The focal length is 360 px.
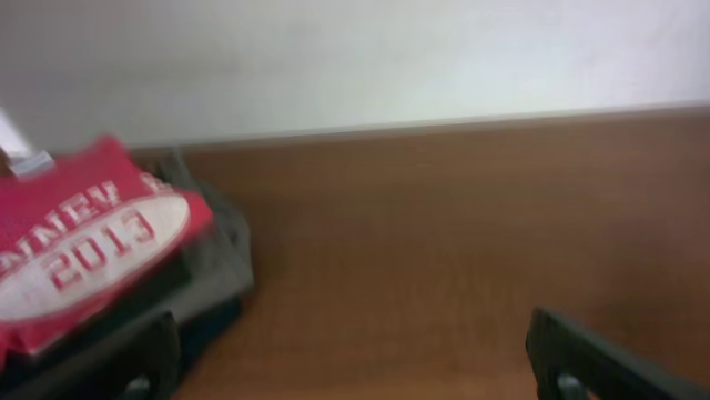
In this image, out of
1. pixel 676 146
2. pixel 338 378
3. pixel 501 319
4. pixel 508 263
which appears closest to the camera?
pixel 338 378

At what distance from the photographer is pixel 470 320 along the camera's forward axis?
35.5cm

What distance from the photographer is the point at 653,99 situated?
2.042 feet

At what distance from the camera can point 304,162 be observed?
1.852 feet

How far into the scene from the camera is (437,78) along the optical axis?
22.54 inches

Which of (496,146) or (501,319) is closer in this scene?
(501,319)

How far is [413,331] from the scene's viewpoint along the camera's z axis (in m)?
0.350

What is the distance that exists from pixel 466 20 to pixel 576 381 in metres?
0.545

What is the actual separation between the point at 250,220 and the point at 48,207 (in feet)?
0.681

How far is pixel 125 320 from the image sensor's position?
30.0cm

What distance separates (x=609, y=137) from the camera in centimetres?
57.3

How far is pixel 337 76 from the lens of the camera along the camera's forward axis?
562 mm

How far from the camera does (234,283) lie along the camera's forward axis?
13.81 inches

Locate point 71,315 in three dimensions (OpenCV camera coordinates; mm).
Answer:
(-214, 85, 267)

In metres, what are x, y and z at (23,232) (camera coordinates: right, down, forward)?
(-0.276, 0.026, 0.296)

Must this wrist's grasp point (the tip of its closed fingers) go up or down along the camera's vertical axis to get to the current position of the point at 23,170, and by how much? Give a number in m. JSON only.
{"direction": "up", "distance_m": 0.064}

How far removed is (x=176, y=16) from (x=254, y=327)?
433mm

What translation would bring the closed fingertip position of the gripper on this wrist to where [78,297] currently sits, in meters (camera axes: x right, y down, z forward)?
(-0.206, 0.038, 0.170)

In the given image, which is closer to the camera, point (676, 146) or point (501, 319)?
point (501, 319)

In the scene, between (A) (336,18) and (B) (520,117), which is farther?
(B) (520,117)

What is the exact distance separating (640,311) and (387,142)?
39.0cm

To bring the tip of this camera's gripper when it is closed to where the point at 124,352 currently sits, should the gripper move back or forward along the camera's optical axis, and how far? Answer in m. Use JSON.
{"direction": "back", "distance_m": 0.022}

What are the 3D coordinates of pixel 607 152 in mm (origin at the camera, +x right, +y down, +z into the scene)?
(382, -73, 544)

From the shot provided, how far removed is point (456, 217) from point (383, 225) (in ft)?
0.310

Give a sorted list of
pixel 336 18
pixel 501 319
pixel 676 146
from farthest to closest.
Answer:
pixel 676 146
pixel 336 18
pixel 501 319

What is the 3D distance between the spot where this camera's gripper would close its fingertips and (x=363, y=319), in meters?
0.280

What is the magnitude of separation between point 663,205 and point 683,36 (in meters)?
0.297
